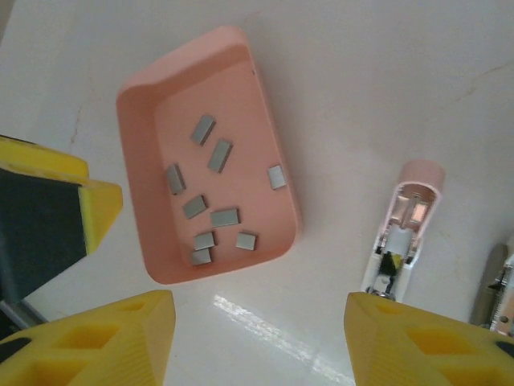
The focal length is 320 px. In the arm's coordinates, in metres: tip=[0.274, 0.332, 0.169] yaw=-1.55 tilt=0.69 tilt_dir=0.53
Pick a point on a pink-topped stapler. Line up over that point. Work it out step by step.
Pink-topped stapler: pixel (416, 195)
Spot straight below the gripper: (335, 261)
Gap right in the picture ≈ 0.051 m
Gap up in the picture ≈ 0.041 m
Picture right, in the arm's axes = (cos(yaw), sin(yaw)) = (cos(-1.55), sin(-1.55)) = (0.021, -1.000)
Picture up, in the arm's axes = (-sin(yaw), cos(yaw)) = (1.000, 0.021)
Move = gap right * picture right + gap up * picture up = 0.051 * (0.021, -1.000) + 0.041 * (1.000, 0.021) = (0.042, -0.050) m
Goal = tip + move = (0.274, 0.332) + (0.042, -0.050) = (0.316, 0.282) m
Distance to move = sqrt(0.042^2 + (-0.050)^2) = 0.065 m
Lined up already (within 0.02 m)? 0.065 >= 0.02, so no
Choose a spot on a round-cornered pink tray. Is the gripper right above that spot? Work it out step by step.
Round-cornered pink tray: pixel (207, 76)
Spot straight below the gripper: (335, 261)
Gap right in the picture ≈ -0.112 m
Gap up in the picture ≈ 0.162 m
Picture right, in the arm's axes = (cos(yaw), sin(yaw)) = (cos(-1.55), sin(-1.55)) = (0.021, -1.000)
Picture up, in the arm's axes = (-sin(yaw), cos(yaw)) = (1.000, 0.021)
Move = gap right * picture right + gap up * picture up = -0.112 * (0.021, -1.000) + 0.162 * (1.000, 0.021) = (0.160, 0.115) m
Goal = tip + move = (0.274, 0.332) + (0.160, 0.115) = (0.434, 0.447) m
Distance to move = sqrt(0.160^2 + 0.115^2) = 0.197 m
Lined up (within 0.02 m)? 0.197 >= 0.02, so no
